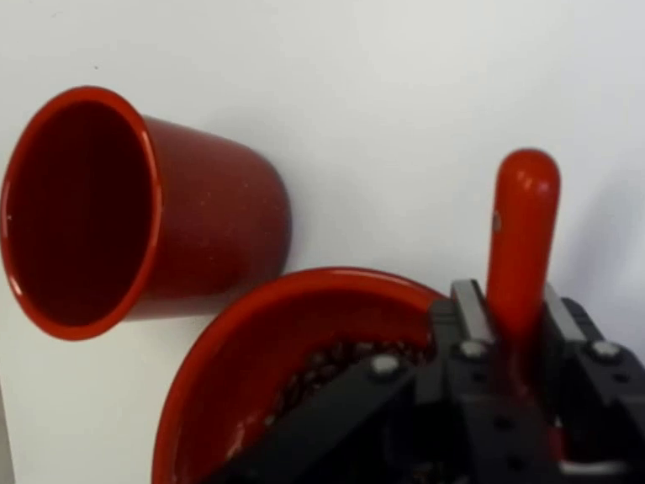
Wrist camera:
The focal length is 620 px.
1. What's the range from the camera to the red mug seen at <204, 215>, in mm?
Approx. 234 millimeters
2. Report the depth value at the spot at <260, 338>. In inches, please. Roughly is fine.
Approx. 9 inches
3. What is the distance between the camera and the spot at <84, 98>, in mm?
Approx. 228 millimeters
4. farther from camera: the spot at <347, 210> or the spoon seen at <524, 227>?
The spot at <347, 210>
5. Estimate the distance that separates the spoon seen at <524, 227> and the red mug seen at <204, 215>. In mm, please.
Approx. 133 millimeters
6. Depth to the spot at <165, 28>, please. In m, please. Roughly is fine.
Approx. 0.33 meters
